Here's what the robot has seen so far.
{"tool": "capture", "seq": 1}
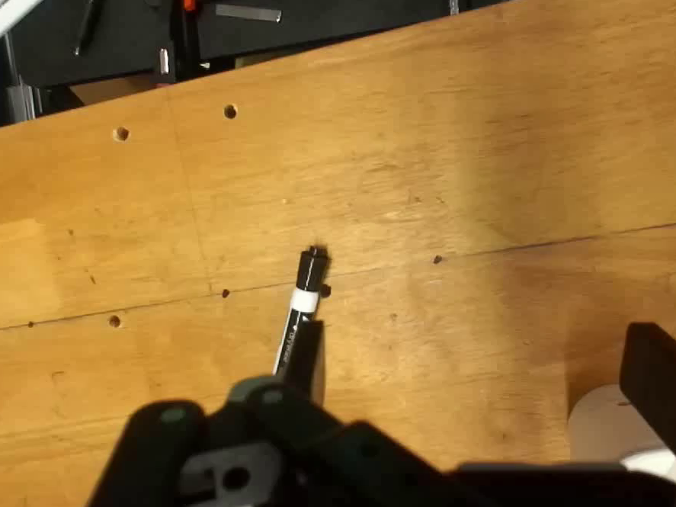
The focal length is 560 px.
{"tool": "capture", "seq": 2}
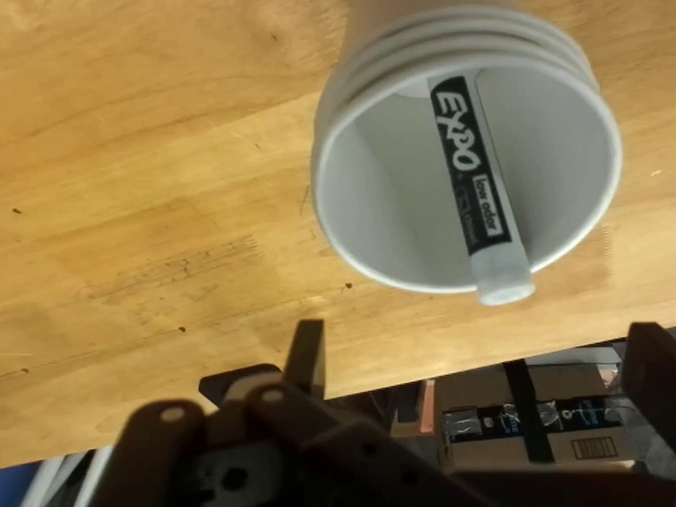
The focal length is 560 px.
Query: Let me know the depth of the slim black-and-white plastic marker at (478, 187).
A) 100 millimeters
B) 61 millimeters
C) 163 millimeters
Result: C
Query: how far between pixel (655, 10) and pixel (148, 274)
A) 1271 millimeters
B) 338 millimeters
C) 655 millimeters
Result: B
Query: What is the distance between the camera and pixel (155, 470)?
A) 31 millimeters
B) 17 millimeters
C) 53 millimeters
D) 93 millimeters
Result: D
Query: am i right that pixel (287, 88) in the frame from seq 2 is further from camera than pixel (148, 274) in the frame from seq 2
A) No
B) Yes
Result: A
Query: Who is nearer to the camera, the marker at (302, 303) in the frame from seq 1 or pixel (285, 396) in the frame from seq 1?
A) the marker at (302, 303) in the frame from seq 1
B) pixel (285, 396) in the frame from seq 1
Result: B
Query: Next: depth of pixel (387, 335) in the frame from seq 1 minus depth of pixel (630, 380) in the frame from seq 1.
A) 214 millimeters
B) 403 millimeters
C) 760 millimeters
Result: A
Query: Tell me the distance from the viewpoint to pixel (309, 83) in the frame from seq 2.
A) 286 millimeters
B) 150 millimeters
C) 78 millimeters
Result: A
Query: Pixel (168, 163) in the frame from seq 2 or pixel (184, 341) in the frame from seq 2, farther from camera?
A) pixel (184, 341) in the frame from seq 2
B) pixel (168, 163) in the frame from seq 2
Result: A
